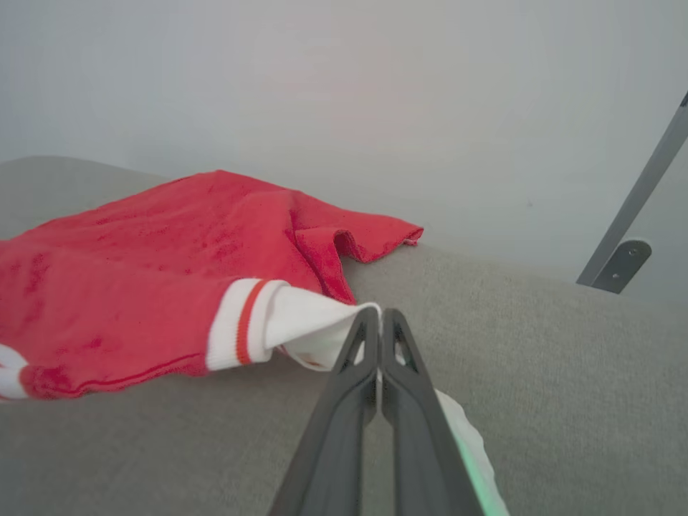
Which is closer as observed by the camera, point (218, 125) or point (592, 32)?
point (592, 32)

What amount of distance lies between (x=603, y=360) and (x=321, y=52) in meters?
0.45

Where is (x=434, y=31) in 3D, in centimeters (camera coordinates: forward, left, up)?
(38.2, -9.7, 24.1)

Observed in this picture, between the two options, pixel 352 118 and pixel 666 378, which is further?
pixel 352 118

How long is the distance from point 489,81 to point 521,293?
9.52 inches

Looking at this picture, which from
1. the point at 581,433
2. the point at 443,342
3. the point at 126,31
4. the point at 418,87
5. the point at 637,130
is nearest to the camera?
the point at 581,433

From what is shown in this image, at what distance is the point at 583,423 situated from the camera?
201 mm

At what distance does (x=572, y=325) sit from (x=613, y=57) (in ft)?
0.85

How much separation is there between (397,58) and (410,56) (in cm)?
1.6

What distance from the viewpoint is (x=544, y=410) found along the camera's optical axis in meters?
0.21

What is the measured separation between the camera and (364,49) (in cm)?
43.0

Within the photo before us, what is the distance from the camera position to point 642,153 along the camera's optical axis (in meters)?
0.35

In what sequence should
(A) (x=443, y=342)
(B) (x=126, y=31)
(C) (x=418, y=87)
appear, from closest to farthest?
(A) (x=443, y=342) → (C) (x=418, y=87) → (B) (x=126, y=31)

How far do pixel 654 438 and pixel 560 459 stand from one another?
64 mm

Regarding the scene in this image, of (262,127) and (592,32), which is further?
(262,127)

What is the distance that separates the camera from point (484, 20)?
1.158 feet

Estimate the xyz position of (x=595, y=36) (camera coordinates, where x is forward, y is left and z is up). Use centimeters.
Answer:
(31.5, -23.5, 20.8)

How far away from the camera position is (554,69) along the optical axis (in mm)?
348

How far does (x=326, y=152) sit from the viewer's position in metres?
0.55

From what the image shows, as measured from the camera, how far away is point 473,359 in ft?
0.80

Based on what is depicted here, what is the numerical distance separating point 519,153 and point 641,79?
5.16 inches

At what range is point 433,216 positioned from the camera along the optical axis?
20.95 inches

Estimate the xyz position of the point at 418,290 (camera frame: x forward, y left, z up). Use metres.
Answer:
(0.306, -0.066, -0.028)
